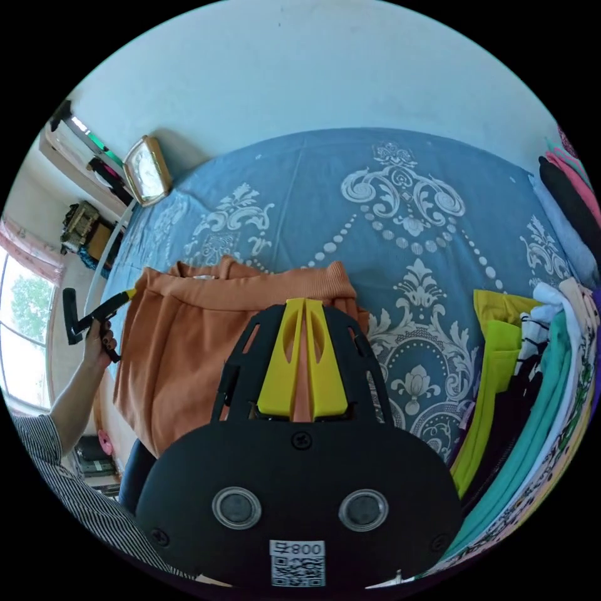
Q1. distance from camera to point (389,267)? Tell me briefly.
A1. Looks like 0.29 meters.

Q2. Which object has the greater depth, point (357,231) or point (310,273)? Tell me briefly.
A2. point (357,231)

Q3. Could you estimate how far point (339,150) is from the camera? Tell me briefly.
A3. 0.43 meters, roughly.

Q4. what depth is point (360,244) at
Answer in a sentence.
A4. Point (360,244) sits about 0.32 meters away.

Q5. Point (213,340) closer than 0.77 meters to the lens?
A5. Yes.

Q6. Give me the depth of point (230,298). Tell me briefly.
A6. Roughly 0.33 meters.

